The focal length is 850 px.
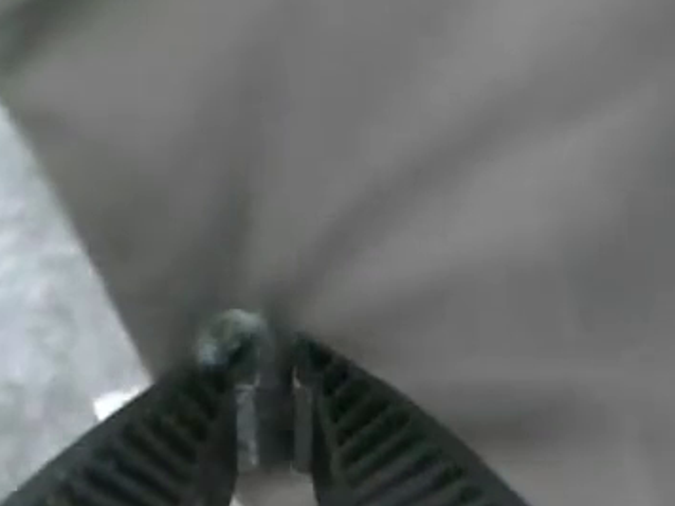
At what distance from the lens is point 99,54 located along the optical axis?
0.11 metres

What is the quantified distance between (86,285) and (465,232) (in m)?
0.06

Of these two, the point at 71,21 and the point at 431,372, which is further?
the point at 431,372

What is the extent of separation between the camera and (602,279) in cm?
12.8

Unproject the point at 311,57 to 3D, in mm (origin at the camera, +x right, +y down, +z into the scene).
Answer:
(-3, -26, 111)

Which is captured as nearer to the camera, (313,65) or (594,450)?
(313,65)

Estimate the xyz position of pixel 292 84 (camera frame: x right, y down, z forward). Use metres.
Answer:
(-0.006, -0.022, 0.112)

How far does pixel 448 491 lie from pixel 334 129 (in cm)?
4.9

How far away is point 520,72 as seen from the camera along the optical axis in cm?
11.4

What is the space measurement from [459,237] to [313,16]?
0.124 feet

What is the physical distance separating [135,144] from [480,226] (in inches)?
1.95

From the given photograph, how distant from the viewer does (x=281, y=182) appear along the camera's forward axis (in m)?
0.12

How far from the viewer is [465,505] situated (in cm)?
9.7

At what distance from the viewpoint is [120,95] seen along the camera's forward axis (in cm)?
11.0

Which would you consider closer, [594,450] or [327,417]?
[327,417]

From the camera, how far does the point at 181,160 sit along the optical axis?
0.377 ft

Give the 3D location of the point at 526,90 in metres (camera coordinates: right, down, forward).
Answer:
(0.026, -0.022, 0.115)

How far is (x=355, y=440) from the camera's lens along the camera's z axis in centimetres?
10.8

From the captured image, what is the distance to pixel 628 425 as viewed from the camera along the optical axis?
138 mm

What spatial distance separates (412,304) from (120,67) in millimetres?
53

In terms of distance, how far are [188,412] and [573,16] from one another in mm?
73
